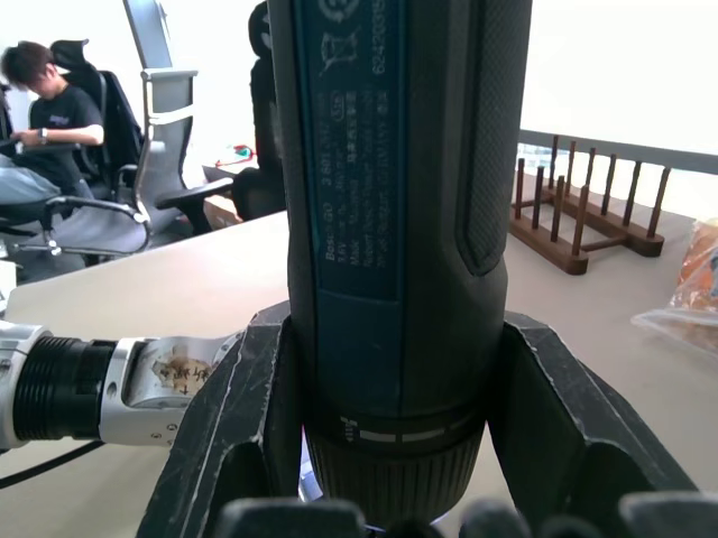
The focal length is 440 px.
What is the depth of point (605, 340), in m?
0.39
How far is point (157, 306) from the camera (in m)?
0.51
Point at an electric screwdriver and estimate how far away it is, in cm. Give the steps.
Location: (387, 283)
Edges: (288, 263), (503, 263)
Size in pixels = 503 − 288 = 215 px
Physical size ≈ 3.3 cm
Depth = focal length × physical size / size in pixels = 440 × 3.3 / 215 = 6.8 cm
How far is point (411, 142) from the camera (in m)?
0.06
